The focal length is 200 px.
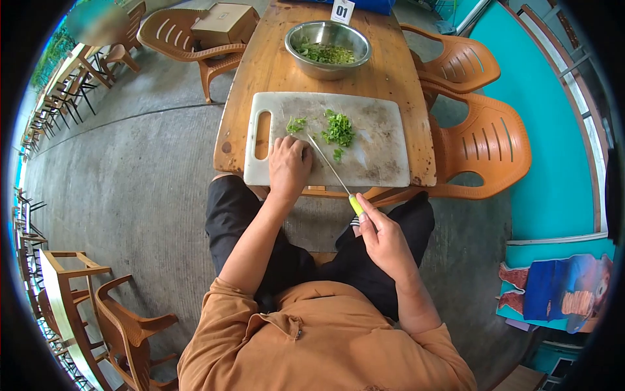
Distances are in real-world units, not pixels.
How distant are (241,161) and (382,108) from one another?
1.275 ft

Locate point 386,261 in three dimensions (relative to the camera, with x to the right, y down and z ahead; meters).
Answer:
(0.112, 0.108, 0.298)

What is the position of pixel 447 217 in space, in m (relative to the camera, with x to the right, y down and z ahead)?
(0.835, 0.143, 1.075)

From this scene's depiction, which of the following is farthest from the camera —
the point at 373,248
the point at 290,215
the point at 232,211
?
the point at 290,215

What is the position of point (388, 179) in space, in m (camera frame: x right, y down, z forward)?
(0.170, -0.037, 0.456)

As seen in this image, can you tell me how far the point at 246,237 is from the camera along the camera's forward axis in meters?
0.362

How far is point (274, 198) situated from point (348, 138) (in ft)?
0.718

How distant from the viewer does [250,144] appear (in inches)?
17.10

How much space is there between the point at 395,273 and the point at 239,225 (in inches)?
13.41

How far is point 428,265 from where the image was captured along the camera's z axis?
1.033 metres

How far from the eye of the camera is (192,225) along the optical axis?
933mm

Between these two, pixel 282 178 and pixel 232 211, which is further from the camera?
pixel 232 211

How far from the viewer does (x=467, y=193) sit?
2.083ft

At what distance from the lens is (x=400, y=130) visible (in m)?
0.481

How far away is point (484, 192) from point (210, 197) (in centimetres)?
98.6

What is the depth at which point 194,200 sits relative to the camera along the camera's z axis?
3.135ft

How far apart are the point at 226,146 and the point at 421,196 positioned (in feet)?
1.722

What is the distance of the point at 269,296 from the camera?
370 millimetres

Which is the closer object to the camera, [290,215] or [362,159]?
[362,159]

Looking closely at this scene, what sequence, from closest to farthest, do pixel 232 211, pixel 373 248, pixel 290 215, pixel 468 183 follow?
pixel 373 248, pixel 232 211, pixel 290 215, pixel 468 183

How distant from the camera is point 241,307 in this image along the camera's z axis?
28.5 centimetres

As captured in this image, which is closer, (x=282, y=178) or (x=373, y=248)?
(x=373, y=248)

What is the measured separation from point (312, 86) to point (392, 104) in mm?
229
